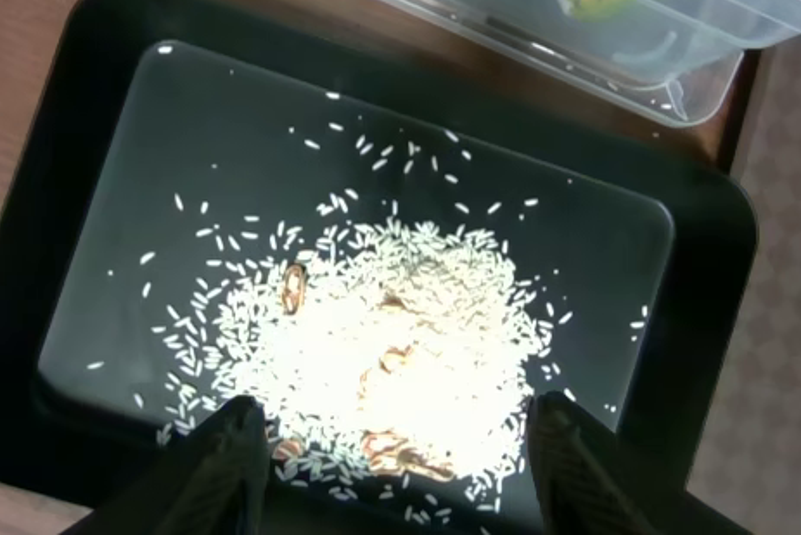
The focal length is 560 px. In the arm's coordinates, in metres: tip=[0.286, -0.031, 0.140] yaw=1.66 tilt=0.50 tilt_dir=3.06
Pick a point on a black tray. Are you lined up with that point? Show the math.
Black tray: at (642, 217)
Going straight down, the gripper lands at: (356, 316)
Gap right in the image ≈ 0.127 m
Gap up in the image ≈ 0.045 m
Image right, in the arm's axes = (cos(yaw), sin(yaw)) = (cos(1.66), sin(1.66)) = (-0.089, 0.996)
Image up, in the arm's axes = (-sin(yaw), cos(yaw)) = (-0.996, -0.089)
Move = gap right × image right + gap up × image up = 0.127 × (-0.089, 0.996) + 0.045 × (-0.996, -0.089) = (-0.056, 0.122) m
Goal = tip + move = (0.286, -0.031) + (-0.056, 0.122) = (0.230, 0.091) m
Distance to move = √((-0.056)² + 0.122²) = 0.134 m
Lined up (within 0.02 m)? 0.134 ≥ 0.02, so no
